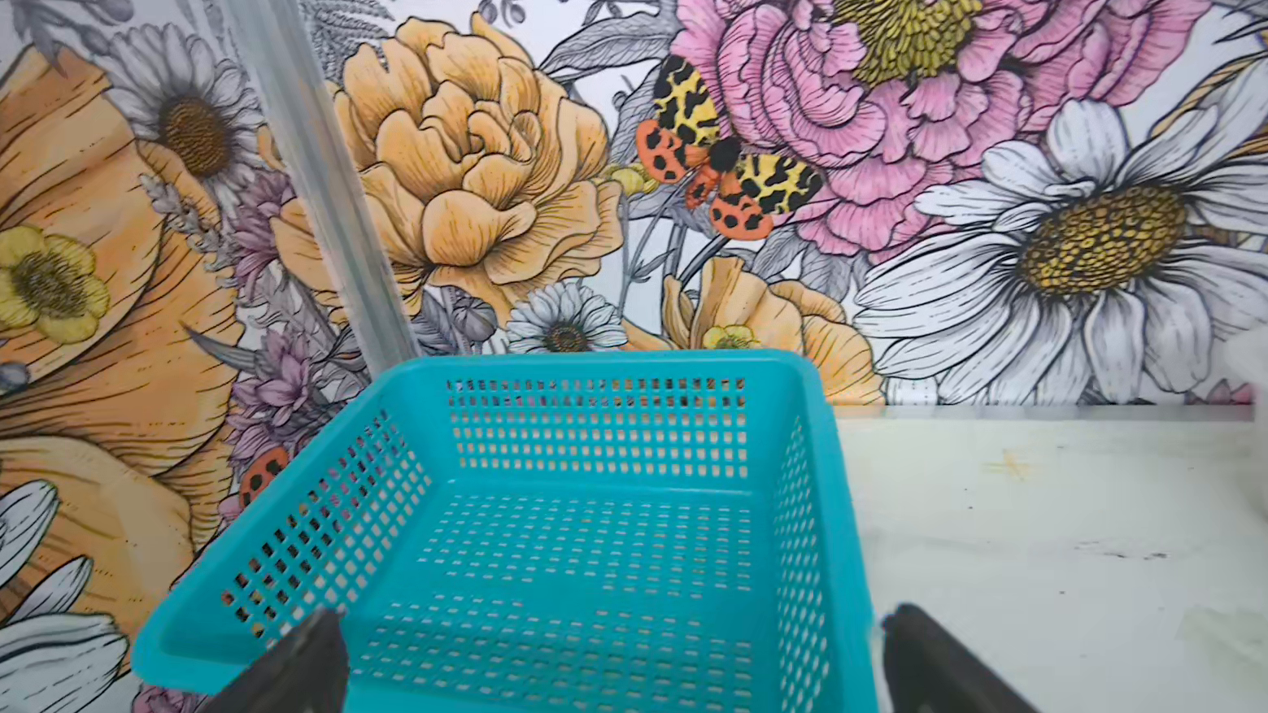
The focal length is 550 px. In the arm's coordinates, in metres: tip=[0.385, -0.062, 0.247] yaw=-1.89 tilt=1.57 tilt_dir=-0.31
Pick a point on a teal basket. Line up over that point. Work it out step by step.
Teal basket: at (830, 535)
Spot straight below the gripper: below the image
Gap right in the image ~ 0.085 m
Gap up in the image ~ 0.130 m
Image right, in the arm's axes = (cos(yaw), sin(yaw)) = (cos(-1.89), sin(-1.89)) = (-0.314, -0.949)
Image up, in the arm's axes = (-sin(yaw), cos(yaw)) = (0.949, -0.314)
Move = gap right * image right + gap up * image up = 0.085 * (-0.314, -0.949) + 0.130 * (0.949, -0.314) = (0.097, -0.121) m
Target = tip + move = (0.385, -0.062) + (0.097, -0.121) = (0.482, -0.183) m
Length of the move = sqrt(0.097**2 + (-0.121)**2) = 0.155 m
Already lined up (within 0.02 m)? 0.155 >= 0.02, so no
